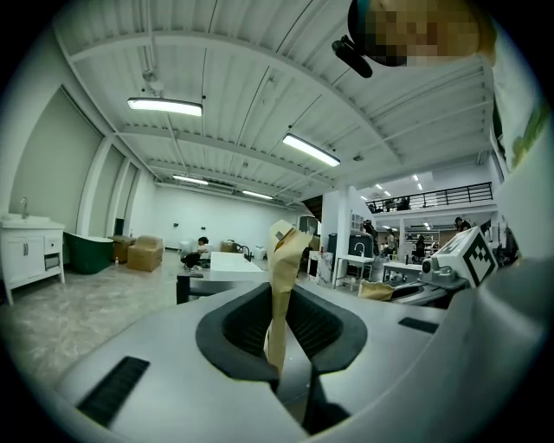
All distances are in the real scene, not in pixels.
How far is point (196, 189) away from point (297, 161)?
401.3 centimetres

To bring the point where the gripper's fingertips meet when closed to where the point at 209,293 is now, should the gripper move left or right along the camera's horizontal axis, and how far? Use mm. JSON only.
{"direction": "left", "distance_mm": 270}

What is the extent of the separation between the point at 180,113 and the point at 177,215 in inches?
152.88

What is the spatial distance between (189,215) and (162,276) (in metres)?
2.955

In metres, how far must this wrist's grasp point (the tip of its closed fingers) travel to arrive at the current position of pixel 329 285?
3.830

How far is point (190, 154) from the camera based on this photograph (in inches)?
119.91

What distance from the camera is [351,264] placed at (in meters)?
3.028

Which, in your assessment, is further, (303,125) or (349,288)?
(349,288)

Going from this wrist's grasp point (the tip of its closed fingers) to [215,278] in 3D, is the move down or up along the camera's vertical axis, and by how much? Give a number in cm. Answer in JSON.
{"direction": "down", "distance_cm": 74.8}

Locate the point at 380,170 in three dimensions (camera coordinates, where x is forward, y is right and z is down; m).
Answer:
(2.648, 2.572, -1.249)

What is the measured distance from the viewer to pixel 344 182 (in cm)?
363.4

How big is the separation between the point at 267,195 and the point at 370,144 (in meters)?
3.976

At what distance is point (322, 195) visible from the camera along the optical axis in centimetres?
469.8

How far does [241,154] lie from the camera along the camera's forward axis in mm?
2763

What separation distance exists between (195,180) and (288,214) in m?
3.867

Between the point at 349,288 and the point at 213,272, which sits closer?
the point at 213,272

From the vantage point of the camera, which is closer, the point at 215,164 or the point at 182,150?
the point at 182,150

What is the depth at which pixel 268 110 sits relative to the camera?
68.76 inches

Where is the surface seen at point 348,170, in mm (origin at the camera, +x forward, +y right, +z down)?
(3269, 1995, -1429)

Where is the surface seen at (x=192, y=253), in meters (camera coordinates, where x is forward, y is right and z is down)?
(2.915, -2.131, 0.837)

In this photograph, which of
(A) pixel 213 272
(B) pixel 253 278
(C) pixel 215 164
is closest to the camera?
(A) pixel 213 272

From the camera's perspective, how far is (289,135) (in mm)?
1891

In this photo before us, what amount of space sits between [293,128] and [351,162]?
5.763ft

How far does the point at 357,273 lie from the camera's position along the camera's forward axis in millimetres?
2917

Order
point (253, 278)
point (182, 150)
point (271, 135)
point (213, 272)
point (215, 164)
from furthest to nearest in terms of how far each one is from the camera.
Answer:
point (215, 164) > point (182, 150) > point (271, 135) > point (253, 278) > point (213, 272)

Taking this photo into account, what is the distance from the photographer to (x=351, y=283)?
2855 millimetres

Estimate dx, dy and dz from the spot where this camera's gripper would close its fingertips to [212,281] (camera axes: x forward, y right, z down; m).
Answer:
(0.710, -0.464, 0.377)
